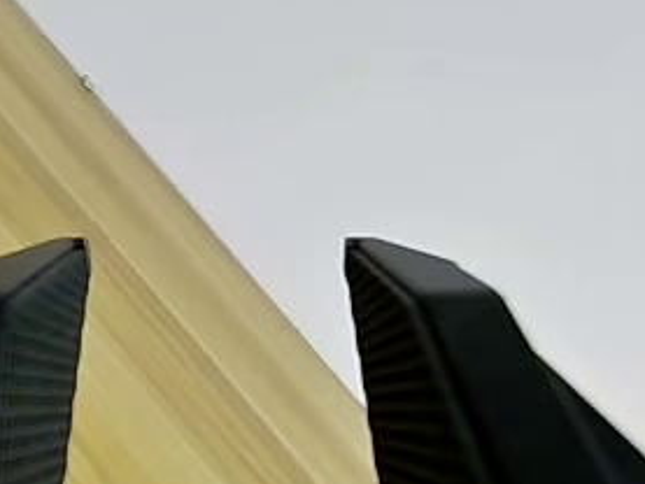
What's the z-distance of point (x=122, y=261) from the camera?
20.6 inches.

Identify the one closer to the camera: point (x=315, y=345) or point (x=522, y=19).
Point (x=522, y=19).

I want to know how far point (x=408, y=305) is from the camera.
3.0 inches.

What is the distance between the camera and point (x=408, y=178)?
27.3 inches.

